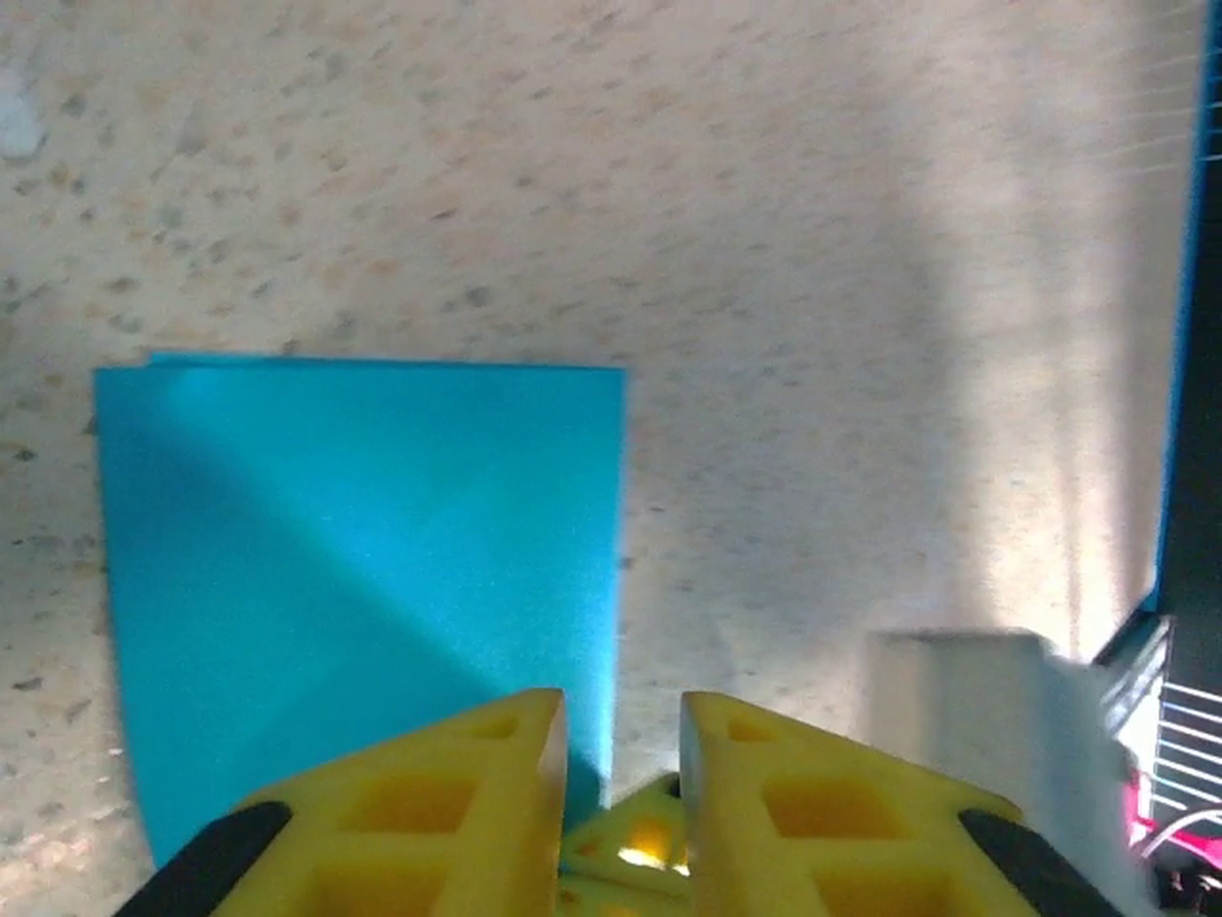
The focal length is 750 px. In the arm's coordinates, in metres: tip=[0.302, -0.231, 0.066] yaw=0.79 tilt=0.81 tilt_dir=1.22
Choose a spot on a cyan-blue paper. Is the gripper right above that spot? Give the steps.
Cyan-blue paper: pixel (358, 553)
Where the gripper would land: (387, 598)
Gap right in the image ≈ -0.005 m
Gap up in the image ≈ 0.011 m
Image right, in the arm's axes = (cos(yaw), sin(yaw)) = (cos(0.79), sin(0.79)) = (0.704, 0.710)
Image up, in the arm's axes = (-sin(yaw), cos(yaw)) = (-0.710, 0.704)
Move = gap right × image right + gap up × image up = -0.005 × (0.704, 0.710) + 0.011 × (-0.710, 0.704) = (-0.011, 0.004) m
New position = tip + move = (0.302, -0.231) + (-0.011, 0.004) = (0.291, -0.227) m
Distance to move = √((-0.011)² + 0.004²) = 0.012 m
Lined up (within 0.02 m)? 0.012 < 0.02, so yes
